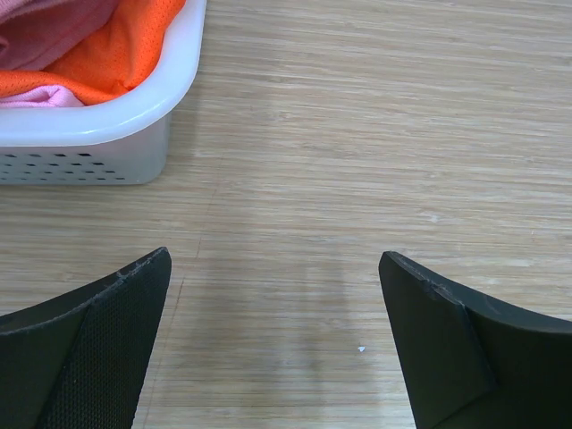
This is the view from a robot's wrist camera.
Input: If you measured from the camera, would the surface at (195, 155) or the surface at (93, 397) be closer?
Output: the surface at (93, 397)
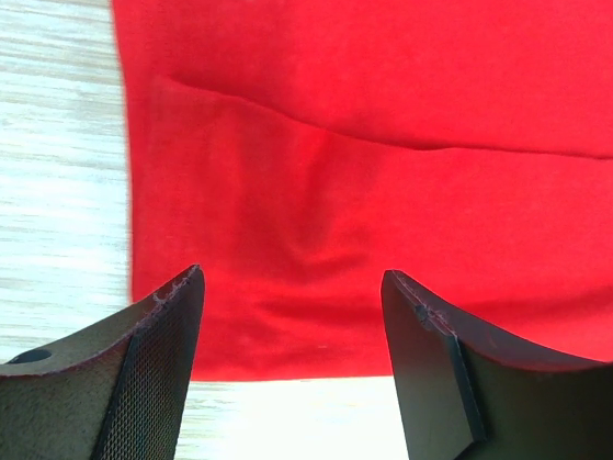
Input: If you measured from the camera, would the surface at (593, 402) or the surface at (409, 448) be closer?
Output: the surface at (593, 402)
